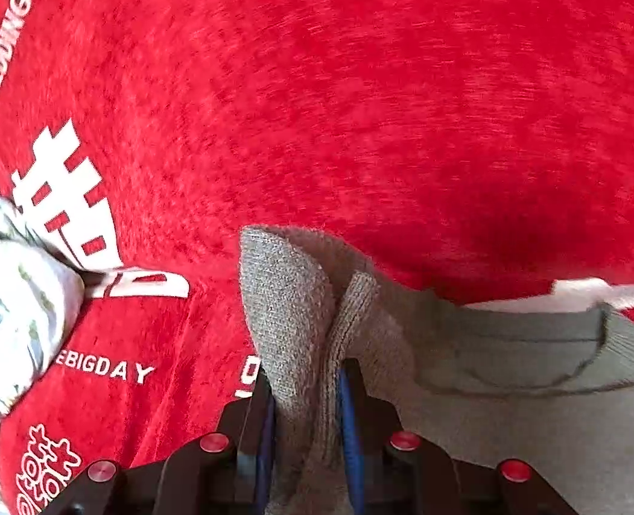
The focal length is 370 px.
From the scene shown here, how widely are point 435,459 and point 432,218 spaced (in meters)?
0.138

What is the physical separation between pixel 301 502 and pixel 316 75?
0.176 m

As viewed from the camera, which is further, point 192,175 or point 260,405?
point 192,175

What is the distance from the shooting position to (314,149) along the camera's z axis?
0.189 metres

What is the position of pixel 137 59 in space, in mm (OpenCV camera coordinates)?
(-136, -155, 231)

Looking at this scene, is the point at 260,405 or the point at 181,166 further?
the point at 181,166

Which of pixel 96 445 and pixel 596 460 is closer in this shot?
pixel 596 460

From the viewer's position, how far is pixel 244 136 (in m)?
0.203

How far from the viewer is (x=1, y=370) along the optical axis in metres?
0.437

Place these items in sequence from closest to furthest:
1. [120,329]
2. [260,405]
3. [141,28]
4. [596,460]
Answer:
1. [260,405]
2. [596,460]
3. [141,28]
4. [120,329]

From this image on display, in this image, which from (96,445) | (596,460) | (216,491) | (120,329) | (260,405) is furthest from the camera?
(120,329)

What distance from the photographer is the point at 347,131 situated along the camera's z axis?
176 millimetres

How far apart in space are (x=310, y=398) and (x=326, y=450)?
1.8 centimetres

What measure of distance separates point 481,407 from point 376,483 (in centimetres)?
16.0

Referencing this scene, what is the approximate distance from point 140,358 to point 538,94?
1.524 feet

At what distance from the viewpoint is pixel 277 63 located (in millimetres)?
169

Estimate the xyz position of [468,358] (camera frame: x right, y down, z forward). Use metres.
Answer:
(0.099, 0.065, 0.221)

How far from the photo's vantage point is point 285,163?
0.201 metres

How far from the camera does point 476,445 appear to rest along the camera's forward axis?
180mm

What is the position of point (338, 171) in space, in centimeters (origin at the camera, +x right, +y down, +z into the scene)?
(1.2, -4.5, 19.2)

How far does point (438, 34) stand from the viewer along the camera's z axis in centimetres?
12.9

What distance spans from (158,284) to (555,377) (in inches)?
19.07

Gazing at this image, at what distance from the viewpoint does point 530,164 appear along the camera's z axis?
143 mm
